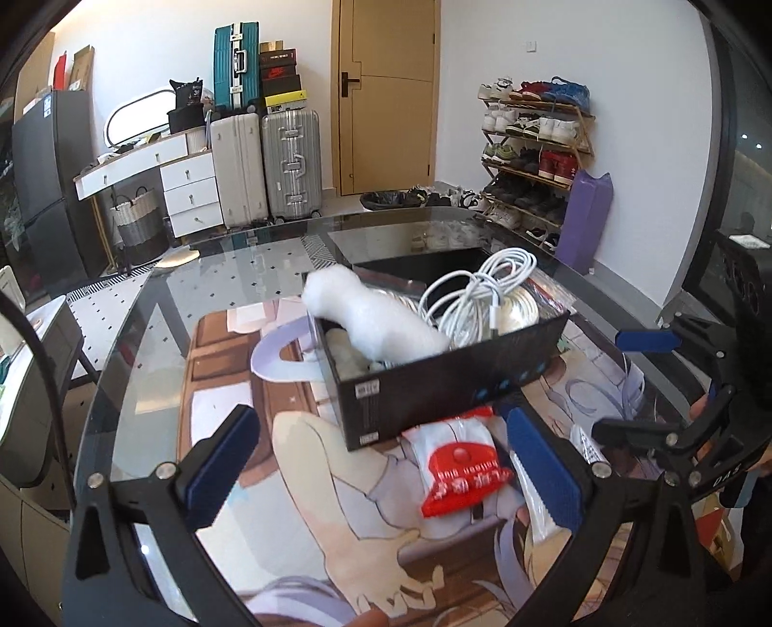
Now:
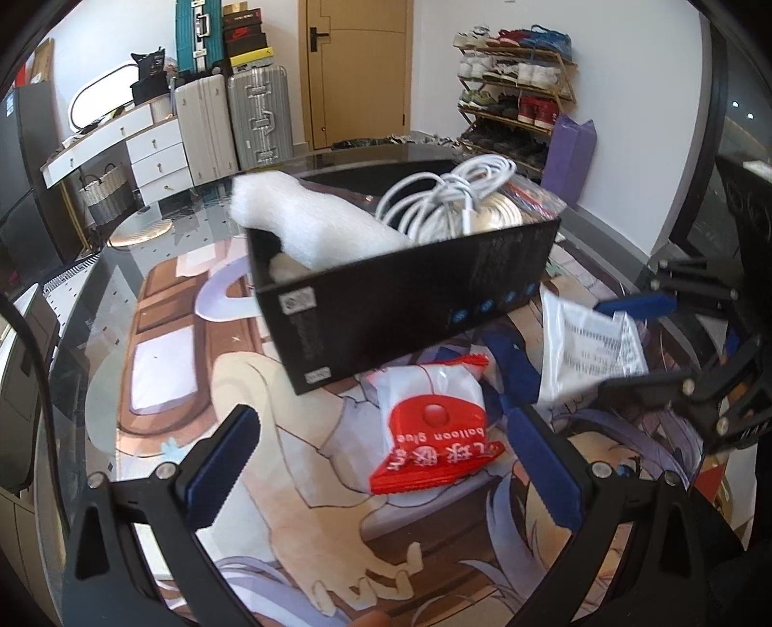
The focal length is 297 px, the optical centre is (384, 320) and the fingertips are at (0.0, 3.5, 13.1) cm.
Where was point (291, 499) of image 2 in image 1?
[343, 533]
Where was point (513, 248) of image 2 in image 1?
[528, 342]
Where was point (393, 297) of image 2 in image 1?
[434, 384]
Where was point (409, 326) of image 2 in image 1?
[443, 403]
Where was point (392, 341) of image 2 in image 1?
[428, 412]
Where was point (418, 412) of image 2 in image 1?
[449, 455]
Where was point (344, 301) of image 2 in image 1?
[398, 388]
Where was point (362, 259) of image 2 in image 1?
[416, 360]
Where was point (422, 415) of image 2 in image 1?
[452, 456]
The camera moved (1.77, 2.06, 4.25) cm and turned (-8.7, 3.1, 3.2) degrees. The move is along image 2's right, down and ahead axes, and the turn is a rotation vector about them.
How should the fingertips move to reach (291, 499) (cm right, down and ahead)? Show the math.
Match in image 1: (343, 533)
Lens distortion: too large to triangulate
Depth ~ 11.6 cm
Right of the camera ~ -4.4 cm
Down from the camera ~ 8.4 cm
Offset = (right, down, depth) - fingertips = (-4.4, 8.4, 11.6) - (0.0, 3.5, 13.1) = (-4.4, 4.9, -1.5) cm
Would the fingertips close on that exact spot? no
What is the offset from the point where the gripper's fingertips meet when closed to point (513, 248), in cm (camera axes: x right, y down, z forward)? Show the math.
Match in image 1: (528, 342)
Lens distortion: too large to triangulate
Depth ~ 15.2 cm
Right of the camera ~ 7.3 cm
Down from the camera ~ -4.1 cm
Offset = (right, down, depth) - fingertips = (7.3, -4.1, 15.2) - (0.0, 3.5, 13.1) = (7.3, -7.6, 2.1) cm
Would the fingertips close on that exact spot? no
